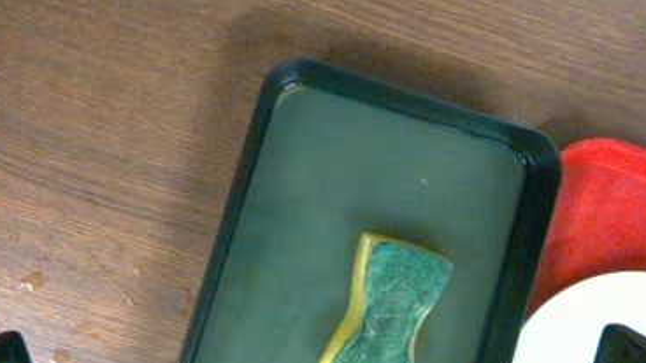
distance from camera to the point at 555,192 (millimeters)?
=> 347 millimeters from the camera.
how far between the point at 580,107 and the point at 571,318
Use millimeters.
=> Straight line: 142 millimeters.
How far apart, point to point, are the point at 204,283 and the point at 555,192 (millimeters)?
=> roughly 217 millimeters
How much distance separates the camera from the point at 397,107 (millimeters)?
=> I'd estimate 373 millimeters.
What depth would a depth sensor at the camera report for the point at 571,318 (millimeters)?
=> Close to 376 millimeters.
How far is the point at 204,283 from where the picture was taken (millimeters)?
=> The point at 204,283 sits about 337 millimeters away.
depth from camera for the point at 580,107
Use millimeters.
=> Its depth is about 391 millimeters.
